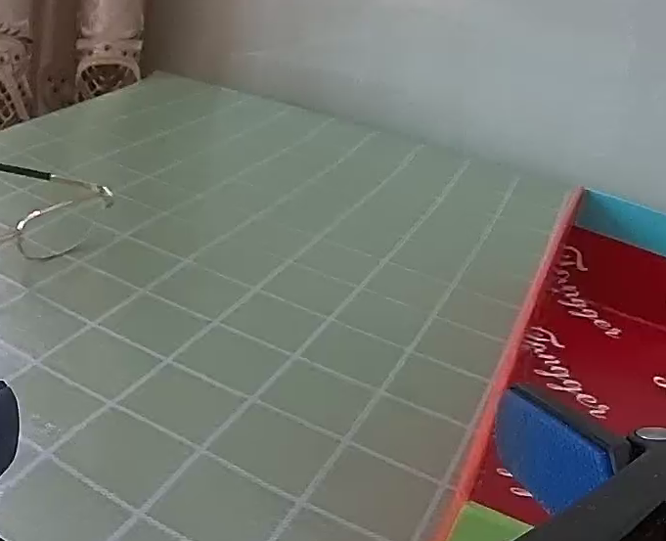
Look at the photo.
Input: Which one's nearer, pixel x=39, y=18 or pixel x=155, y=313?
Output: pixel x=155, y=313
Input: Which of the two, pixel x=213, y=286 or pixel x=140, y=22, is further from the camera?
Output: pixel x=140, y=22
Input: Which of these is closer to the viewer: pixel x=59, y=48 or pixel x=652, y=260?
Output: pixel x=652, y=260
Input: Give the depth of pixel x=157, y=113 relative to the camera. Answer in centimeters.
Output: 51.1 cm
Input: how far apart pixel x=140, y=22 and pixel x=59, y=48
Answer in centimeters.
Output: 7.7 cm
